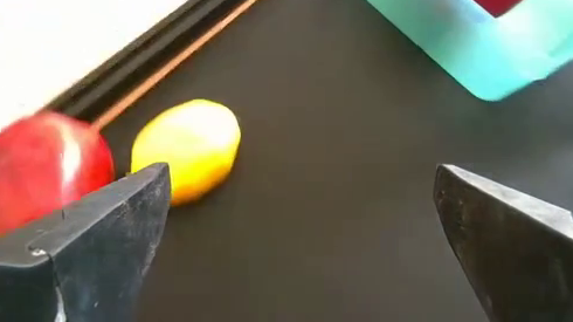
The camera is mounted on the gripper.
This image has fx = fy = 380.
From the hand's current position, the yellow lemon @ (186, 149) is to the left.
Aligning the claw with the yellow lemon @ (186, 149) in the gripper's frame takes 6 cm to the left and 3 cm down.
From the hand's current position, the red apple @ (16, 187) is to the left.
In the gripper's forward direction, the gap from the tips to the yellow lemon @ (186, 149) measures 9 cm.
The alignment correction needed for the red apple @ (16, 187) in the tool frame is 12 cm to the left and 3 cm down.
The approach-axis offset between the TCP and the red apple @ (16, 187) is 4 cm.
